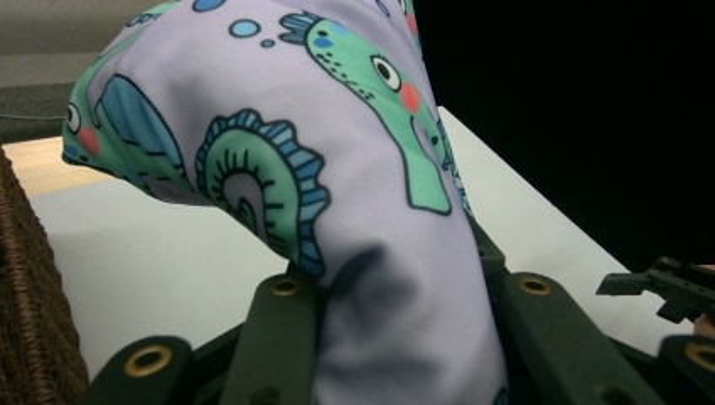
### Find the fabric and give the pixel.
(338, 194)

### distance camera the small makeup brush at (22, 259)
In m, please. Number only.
not in this picture

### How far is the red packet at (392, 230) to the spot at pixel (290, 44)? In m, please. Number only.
red packet not found

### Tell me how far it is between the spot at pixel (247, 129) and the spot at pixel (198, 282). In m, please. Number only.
0.288

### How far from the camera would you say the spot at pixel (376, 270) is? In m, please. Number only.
0.065

